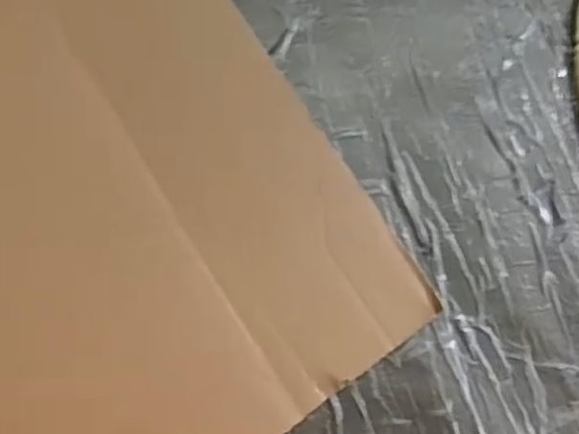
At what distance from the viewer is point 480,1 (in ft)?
1.305

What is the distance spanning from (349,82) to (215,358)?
167mm

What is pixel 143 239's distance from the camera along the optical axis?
13.68 inches

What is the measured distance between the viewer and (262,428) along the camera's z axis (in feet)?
1.097

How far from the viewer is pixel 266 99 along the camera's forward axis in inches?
14.17

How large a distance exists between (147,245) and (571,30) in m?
0.266

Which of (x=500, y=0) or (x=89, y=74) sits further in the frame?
(x=500, y=0)

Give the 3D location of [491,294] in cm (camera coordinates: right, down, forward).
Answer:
(10.7, 4.1, 36.5)

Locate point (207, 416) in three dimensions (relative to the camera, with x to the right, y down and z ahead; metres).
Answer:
(-0.041, 0.101, 0.337)

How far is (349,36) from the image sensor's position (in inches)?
15.08

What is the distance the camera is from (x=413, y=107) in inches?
14.98

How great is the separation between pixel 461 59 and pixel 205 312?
20.1 cm

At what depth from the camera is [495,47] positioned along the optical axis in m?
0.393

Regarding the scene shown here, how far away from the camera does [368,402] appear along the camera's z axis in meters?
0.347

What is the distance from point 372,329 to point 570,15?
214 mm

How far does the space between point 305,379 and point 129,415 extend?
3.65 inches

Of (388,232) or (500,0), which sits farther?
(500,0)

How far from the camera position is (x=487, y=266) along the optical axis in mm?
368

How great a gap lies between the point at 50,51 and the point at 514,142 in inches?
10.02

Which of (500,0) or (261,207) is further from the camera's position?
(500,0)

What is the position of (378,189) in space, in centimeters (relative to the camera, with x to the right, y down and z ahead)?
(4.8, -1.5, 37.1)
